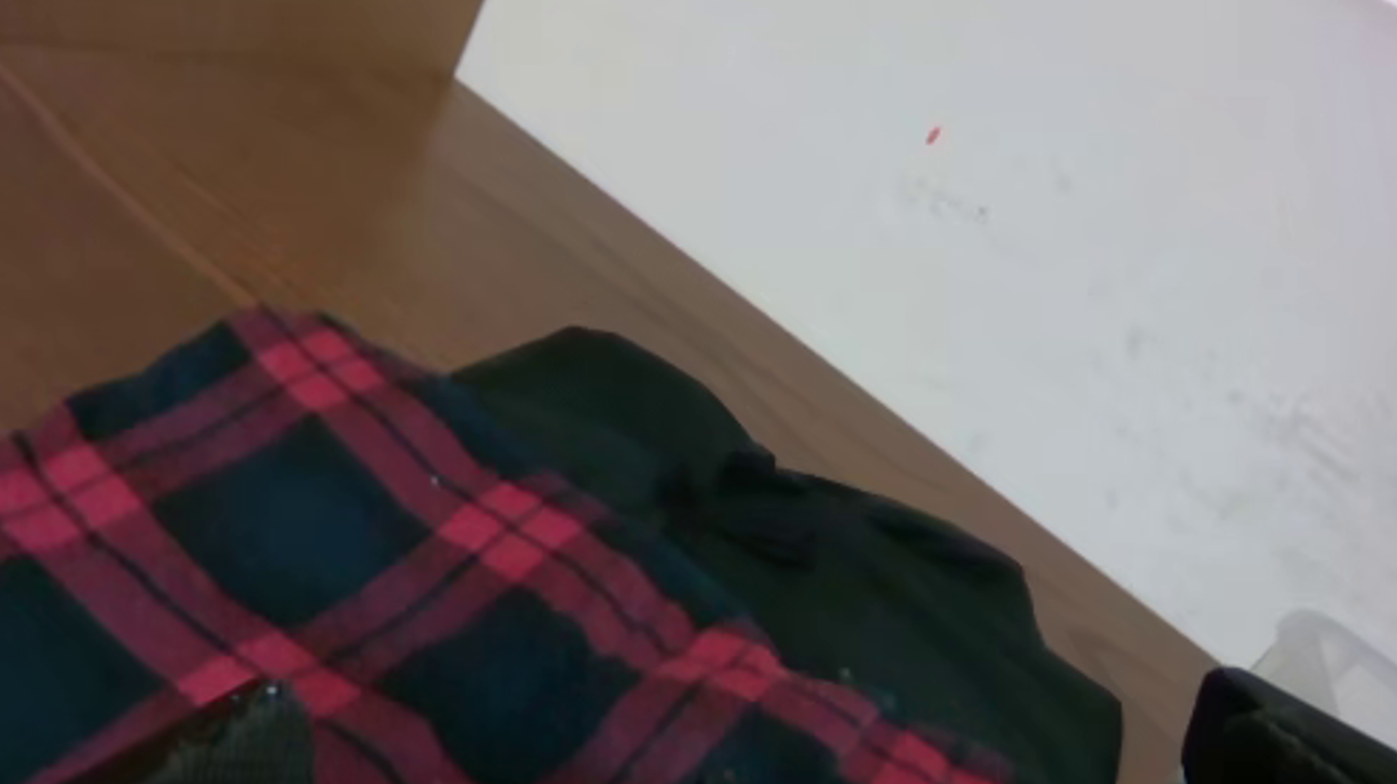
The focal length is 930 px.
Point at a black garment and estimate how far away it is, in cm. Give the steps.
Location: (890, 606)
Edge pixels: (470, 368), (1120, 736)
Apparent size = √((1120 − 470)² + (736 − 368)²) = 747 px
Actual size ≈ 32.4 cm
Depth = focal length × actual size ÷ apparent size = 930 × 32.4 ÷ 747 = 40.3 cm
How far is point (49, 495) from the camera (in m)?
0.234
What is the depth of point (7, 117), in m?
0.400
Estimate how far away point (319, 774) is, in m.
0.200
